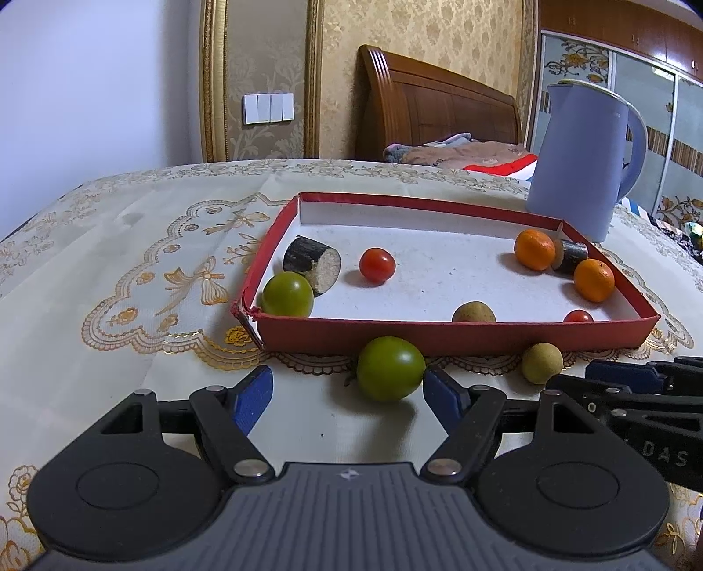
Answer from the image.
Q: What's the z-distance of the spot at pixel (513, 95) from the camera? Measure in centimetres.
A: 208.3 centimetres
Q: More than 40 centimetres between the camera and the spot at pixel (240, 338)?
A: no
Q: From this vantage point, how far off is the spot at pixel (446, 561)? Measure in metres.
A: 0.036 metres
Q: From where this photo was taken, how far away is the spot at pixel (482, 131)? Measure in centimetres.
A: 167.4 centimetres
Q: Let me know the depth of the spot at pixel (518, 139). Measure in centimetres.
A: 212.0 centimetres
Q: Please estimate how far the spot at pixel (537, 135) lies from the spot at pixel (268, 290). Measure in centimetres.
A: 379.3 centimetres
